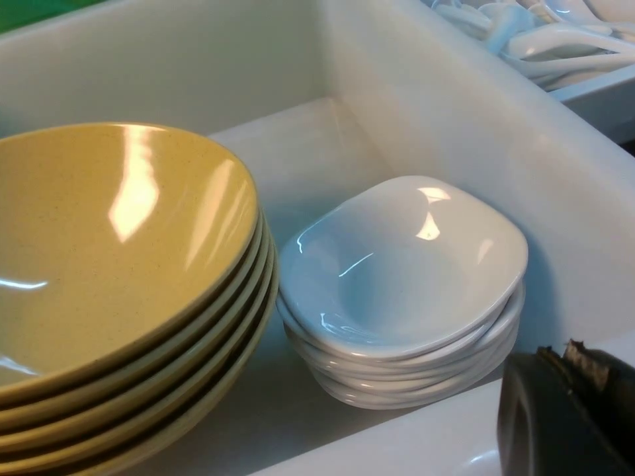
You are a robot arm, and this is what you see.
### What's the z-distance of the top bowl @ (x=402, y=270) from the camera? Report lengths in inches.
Approximately 13.7 in.

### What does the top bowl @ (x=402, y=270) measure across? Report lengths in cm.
Approximately 12.4 cm.

